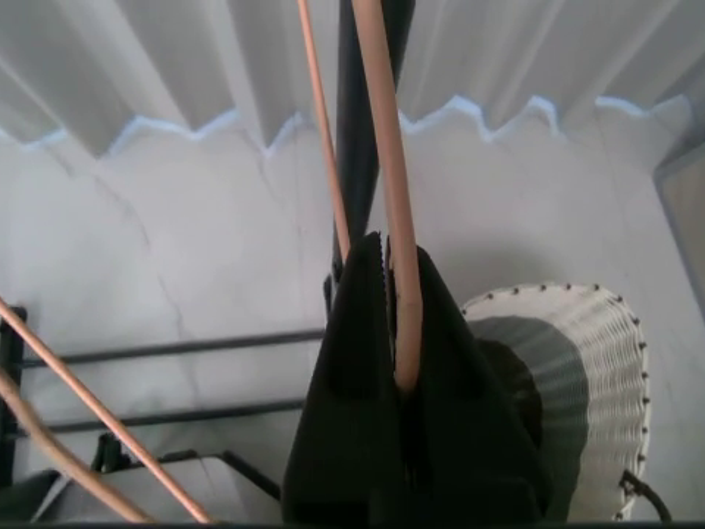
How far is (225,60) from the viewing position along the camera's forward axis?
3.138 feet

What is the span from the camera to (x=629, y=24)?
3.036 ft

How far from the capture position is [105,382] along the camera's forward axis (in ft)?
3.34

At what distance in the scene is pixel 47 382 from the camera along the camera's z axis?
1.01 metres

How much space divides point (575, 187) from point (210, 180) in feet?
2.96

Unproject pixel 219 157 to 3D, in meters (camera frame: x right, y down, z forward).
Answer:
(-0.329, -0.263, 1.174)

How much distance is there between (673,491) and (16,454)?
138.3cm

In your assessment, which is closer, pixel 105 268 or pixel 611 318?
pixel 611 318

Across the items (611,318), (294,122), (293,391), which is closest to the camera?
(611,318)

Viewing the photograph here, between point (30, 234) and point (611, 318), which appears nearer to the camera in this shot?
point (611, 318)

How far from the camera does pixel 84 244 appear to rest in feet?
3.62

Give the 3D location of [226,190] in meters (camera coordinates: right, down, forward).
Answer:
(-0.305, -0.180, 1.154)

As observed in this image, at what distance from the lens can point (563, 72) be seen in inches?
42.76

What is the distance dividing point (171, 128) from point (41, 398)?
0.69 m

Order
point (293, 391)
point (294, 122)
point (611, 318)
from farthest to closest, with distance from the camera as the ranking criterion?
point (294, 122) > point (293, 391) > point (611, 318)

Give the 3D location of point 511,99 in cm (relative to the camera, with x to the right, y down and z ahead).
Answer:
(36.9, -38.3, 110.9)

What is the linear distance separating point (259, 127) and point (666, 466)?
1167 mm

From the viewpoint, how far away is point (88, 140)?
109.8cm

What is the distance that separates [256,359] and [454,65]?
782 millimetres

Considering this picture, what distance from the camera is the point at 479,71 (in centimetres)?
110.4

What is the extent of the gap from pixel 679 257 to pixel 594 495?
773 millimetres

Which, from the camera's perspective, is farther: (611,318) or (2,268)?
(2,268)

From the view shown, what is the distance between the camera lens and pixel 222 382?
3.382 feet
